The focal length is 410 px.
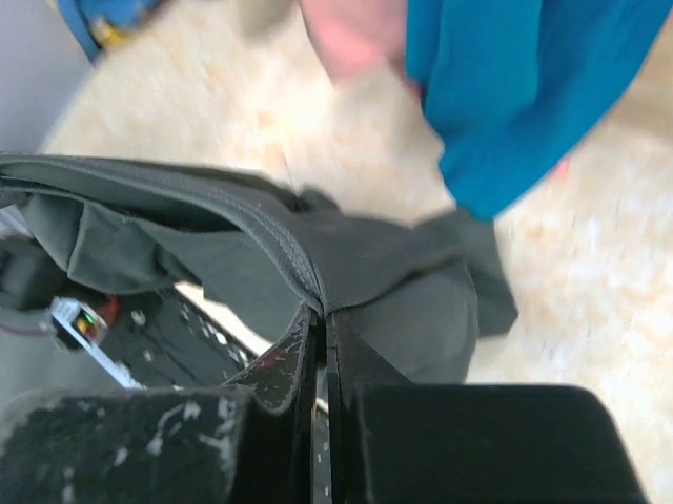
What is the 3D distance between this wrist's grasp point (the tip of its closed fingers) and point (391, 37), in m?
0.219

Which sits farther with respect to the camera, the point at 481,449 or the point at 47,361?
the point at 47,361

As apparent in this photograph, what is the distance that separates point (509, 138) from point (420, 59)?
0.638ft

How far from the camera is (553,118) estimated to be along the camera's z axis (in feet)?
1.311

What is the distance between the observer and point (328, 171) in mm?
498

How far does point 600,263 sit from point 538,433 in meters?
0.441

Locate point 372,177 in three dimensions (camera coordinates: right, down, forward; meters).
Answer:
(0.042, -0.090, 0.481)

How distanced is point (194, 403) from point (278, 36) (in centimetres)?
61.4

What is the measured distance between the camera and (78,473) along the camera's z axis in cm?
3.0

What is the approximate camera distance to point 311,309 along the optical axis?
13.4cm

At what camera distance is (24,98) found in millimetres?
621

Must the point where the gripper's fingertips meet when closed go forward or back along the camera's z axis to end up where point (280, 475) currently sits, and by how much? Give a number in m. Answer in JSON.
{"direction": "back", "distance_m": 0.099}

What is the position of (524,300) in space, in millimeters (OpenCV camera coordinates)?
(189, 46, 412)

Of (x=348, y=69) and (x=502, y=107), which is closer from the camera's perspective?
(x=502, y=107)

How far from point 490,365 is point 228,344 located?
0.293m

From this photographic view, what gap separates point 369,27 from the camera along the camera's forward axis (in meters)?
0.277

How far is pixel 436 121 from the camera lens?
27.2 cm

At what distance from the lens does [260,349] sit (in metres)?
0.478

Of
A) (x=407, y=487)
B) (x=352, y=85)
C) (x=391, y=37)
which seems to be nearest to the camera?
(x=407, y=487)

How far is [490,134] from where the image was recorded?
413 millimetres

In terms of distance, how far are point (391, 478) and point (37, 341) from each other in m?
0.684

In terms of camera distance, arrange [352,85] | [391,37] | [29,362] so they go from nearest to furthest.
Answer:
[391,37] → [352,85] → [29,362]

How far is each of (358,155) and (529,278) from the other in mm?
234

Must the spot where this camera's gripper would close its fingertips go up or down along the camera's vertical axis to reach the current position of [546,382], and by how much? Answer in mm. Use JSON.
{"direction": "down", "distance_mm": 102}

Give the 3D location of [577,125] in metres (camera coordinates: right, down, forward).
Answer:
(0.233, -0.125, 0.393)

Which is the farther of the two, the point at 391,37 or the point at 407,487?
the point at 391,37

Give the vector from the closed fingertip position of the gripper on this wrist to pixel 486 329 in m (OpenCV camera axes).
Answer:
(0.152, 0.053, 0.256)
